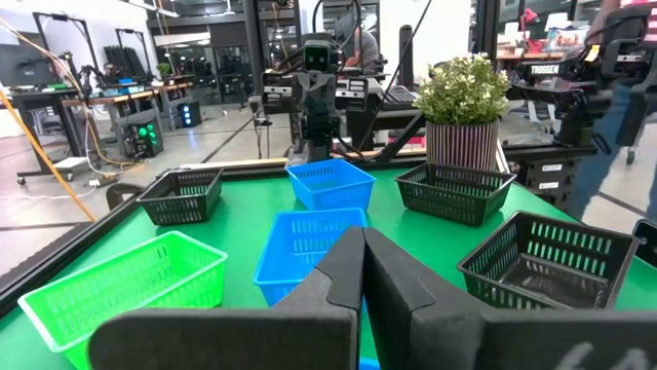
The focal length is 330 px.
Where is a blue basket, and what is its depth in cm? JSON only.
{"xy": [304, 231], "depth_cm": 44.0}
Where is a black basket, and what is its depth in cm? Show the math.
Location: (455, 193)
Edge pixels: (399, 187), (503, 201)
Apparent span = sqrt((503 - 399)**2 + (201 - 187)**2) = 105 px
Real span ~ 16.0 cm
Depth = focal length * real span / apparent span = 330 * 16.0 / 105 = 50.3 cm
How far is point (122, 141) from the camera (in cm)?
431.2
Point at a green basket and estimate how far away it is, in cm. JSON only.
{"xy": [165, 273], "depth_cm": 39.6}
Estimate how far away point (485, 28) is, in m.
0.683
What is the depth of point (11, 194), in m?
3.322
